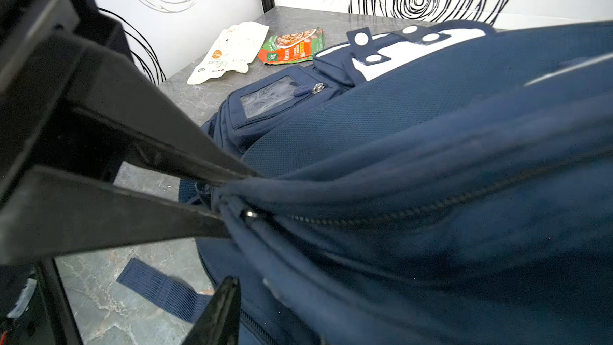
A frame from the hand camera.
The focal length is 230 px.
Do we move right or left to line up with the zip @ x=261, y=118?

Left!

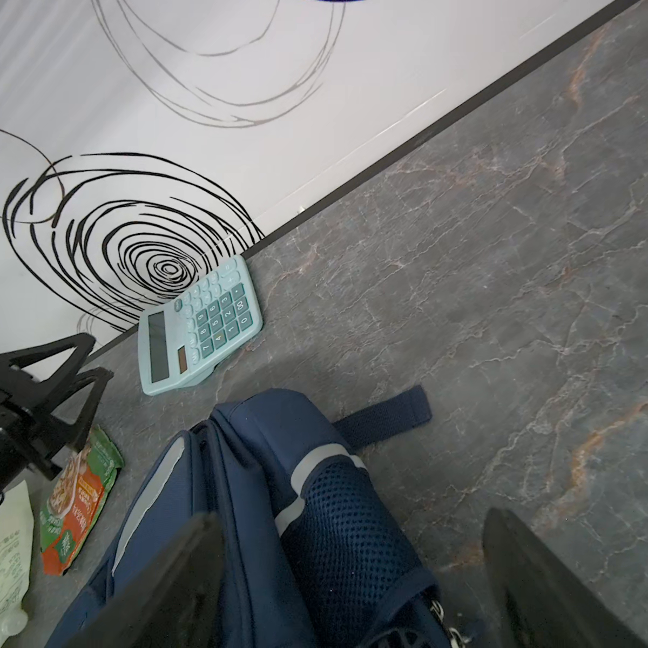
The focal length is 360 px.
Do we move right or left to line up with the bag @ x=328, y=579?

Left!

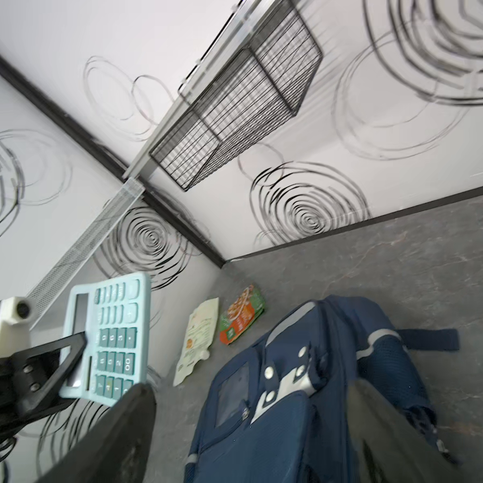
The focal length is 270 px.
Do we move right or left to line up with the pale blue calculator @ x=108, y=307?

Left!

